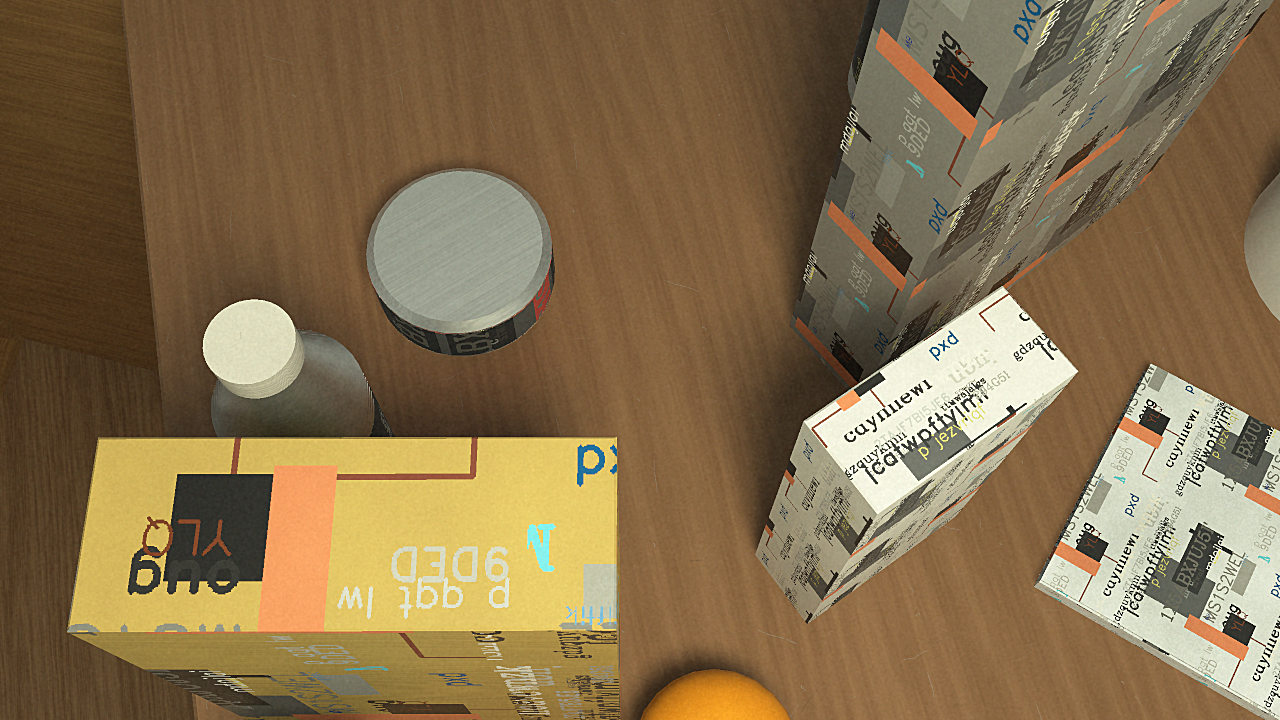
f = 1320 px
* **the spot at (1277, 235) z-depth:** 0.61 m.
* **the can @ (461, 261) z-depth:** 0.60 m.
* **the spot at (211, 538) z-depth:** 0.38 m.
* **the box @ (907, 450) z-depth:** 0.42 m.
